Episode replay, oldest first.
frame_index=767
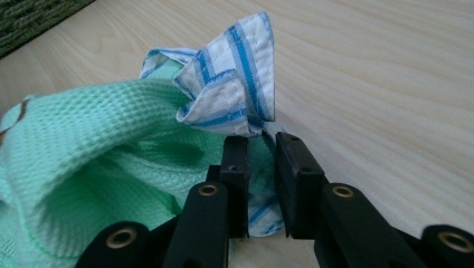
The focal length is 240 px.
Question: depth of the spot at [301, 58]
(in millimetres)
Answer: 176 millimetres

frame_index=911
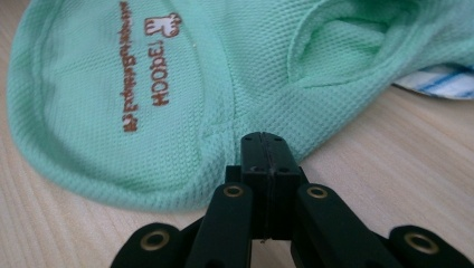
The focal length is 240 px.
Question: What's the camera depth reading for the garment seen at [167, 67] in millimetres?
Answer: 124 millimetres

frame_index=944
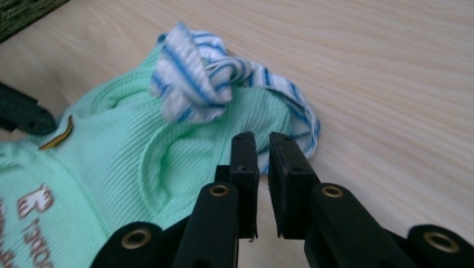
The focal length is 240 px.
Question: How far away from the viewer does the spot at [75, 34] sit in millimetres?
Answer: 253 millimetres

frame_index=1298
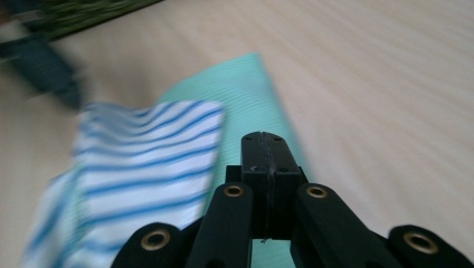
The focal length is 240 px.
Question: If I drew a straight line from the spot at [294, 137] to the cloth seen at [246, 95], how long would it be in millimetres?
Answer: 53 millimetres

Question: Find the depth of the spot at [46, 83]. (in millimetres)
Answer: 134 millimetres

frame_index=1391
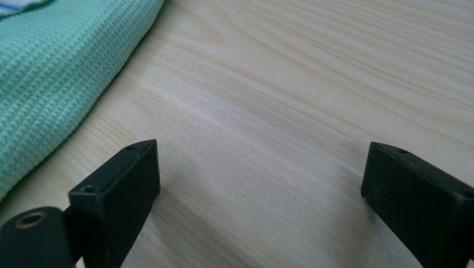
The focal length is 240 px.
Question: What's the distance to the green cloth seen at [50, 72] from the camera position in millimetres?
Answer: 103 millimetres

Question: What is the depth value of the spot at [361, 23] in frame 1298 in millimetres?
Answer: 241 millimetres

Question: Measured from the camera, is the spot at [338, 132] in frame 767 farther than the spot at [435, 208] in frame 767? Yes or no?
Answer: Yes

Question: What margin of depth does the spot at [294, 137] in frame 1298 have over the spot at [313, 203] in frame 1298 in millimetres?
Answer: 109 millimetres

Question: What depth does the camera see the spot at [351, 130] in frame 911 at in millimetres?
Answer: 105 millimetres

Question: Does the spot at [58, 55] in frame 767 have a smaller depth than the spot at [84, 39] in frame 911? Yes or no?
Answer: No

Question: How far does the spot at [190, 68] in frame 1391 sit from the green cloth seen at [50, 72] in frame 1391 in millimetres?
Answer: 63 millimetres

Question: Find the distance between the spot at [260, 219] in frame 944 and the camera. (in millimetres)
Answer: 125 millimetres

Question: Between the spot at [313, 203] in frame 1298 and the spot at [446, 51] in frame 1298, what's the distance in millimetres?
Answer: 235 millimetres

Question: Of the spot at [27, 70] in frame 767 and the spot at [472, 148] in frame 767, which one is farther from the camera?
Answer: The spot at [27, 70] in frame 767

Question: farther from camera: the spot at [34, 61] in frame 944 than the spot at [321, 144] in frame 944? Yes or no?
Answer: Yes

